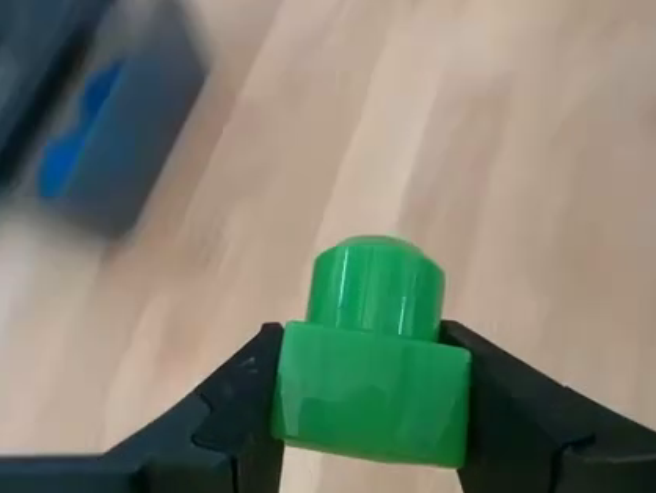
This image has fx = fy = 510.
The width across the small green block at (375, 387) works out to 3.1 centimeters.
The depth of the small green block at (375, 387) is 7.9 centimeters.
